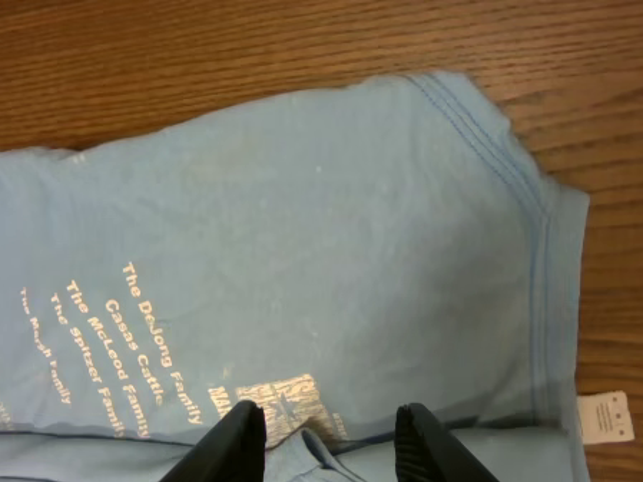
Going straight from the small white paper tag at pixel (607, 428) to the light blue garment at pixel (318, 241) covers 178 mm.
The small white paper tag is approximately 23 mm in width.
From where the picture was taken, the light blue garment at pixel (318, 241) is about 262 mm away.
